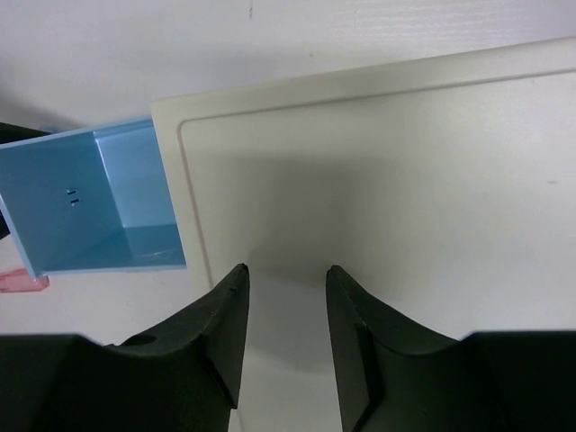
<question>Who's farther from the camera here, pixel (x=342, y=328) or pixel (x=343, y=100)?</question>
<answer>Pixel (x=343, y=100).</answer>
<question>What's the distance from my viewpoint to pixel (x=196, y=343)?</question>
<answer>0.070 metres, roughly.</answer>
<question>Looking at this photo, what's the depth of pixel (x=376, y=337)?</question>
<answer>The camera is 0.074 metres from pixel (x=376, y=337).</answer>
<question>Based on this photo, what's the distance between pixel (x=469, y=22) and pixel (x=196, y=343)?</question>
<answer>Somewhere around 0.274 metres.</answer>
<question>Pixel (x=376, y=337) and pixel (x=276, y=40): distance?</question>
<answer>My estimate is 0.260 metres.</answer>
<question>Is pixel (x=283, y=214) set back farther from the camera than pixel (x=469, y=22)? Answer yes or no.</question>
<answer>no</answer>
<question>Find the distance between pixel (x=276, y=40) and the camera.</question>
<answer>The depth is 0.273 metres.</answer>
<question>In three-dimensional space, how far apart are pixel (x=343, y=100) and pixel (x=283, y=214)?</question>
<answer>I'd say 0.049 metres.</answer>
